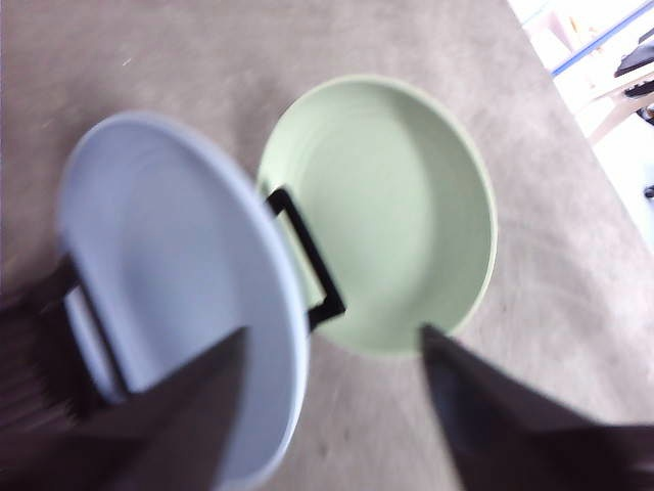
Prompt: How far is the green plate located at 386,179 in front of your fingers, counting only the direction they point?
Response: Close to 22.6 cm.

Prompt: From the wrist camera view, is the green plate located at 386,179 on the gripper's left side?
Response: no

